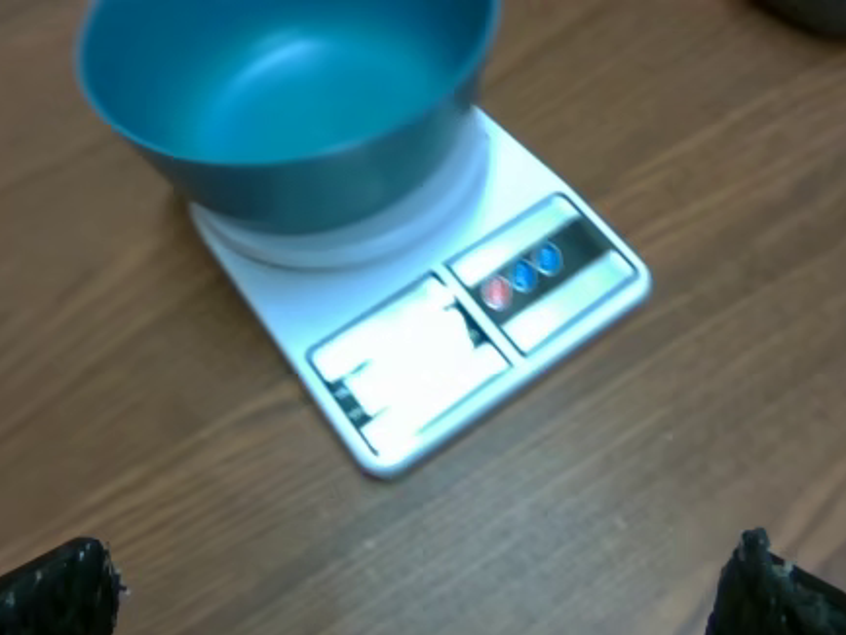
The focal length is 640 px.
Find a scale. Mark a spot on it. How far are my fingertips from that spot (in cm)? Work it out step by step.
Where the fingertips would meet: at (419, 576), depth ~ 9.5 cm
Scale: at (425, 304), depth ~ 27.3 cm
Forward = object depth - fingertip depth = 27.3 - 9.5 = 17.8 cm
Right of the fingertips ~ 0.1 cm
Down from the fingertips ~ -5.4 cm
Total distance = sqrt(forward**2 + right**2 + down**2) = sqrt(17.8**2 + 0.1**2 + (-5.4)**2) = 18.6 cm
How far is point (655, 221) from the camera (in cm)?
31.0
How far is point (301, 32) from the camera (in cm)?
32.0
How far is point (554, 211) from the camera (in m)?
0.291
